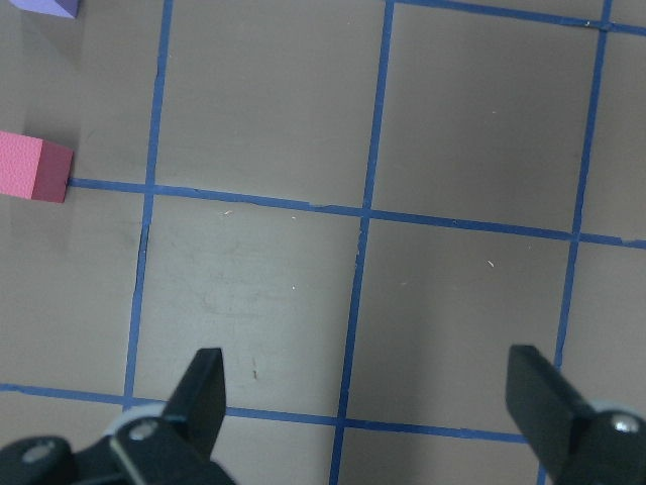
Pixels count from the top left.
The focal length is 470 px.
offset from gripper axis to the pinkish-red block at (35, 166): Left: 304 millimetres and up: 48 millimetres.
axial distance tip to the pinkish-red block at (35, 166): 305 millimetres.
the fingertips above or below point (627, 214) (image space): Below.
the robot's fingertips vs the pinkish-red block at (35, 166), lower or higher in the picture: Lower.
